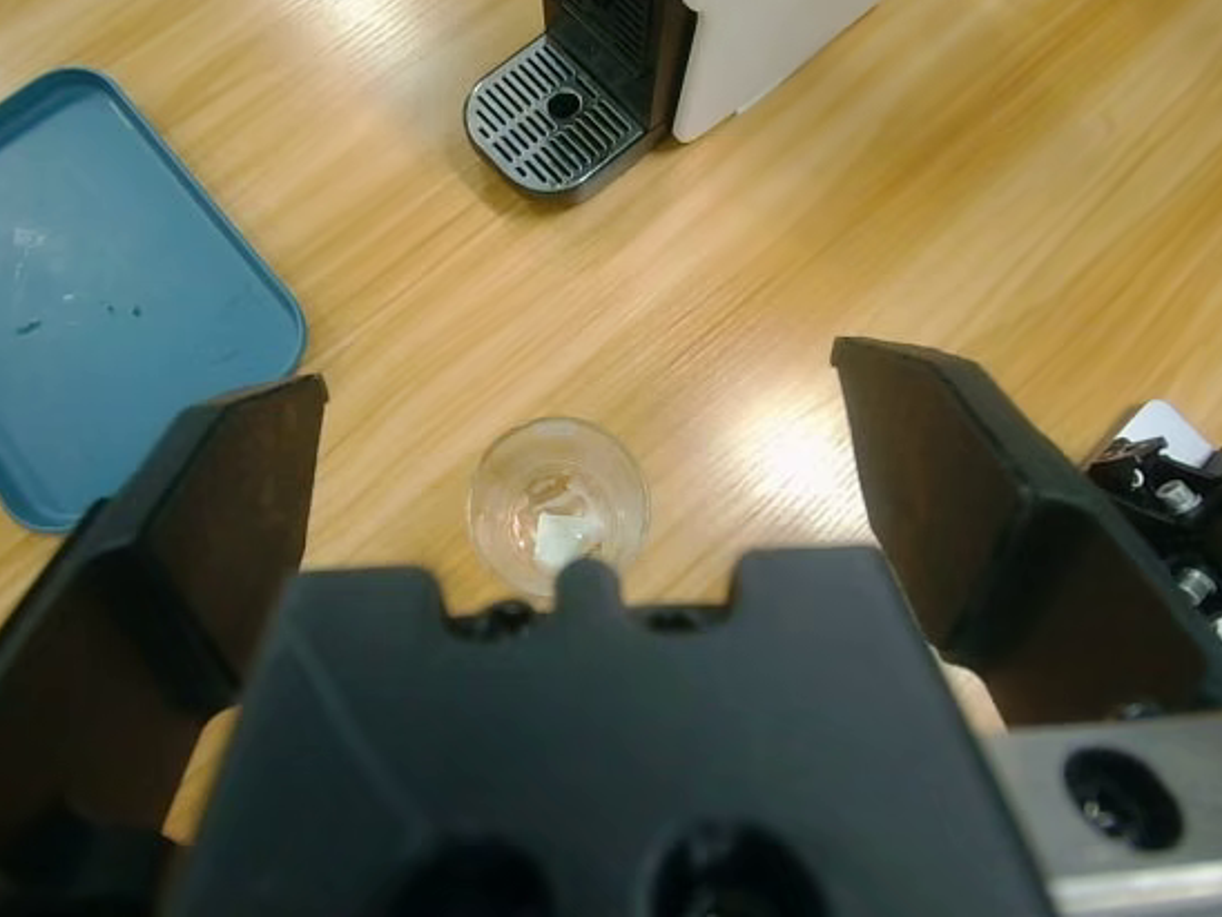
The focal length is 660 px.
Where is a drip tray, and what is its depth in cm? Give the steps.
Position in the image: (542, 119)
Endpoints: (495, 72), (596, 173)
Apparent size = √((596 − 495)² + (173 − 72)²) = 143 px
Real size ≈ 8.0 cm
Depth = focal length × real size ÷ apparent size = 660 × 8.0 ÷ 143 = 36.9 cm
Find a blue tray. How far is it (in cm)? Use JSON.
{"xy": [65, 291], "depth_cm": 35.5}
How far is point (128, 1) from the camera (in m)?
0.398
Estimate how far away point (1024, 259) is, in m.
0.374
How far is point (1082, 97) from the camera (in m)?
0.400
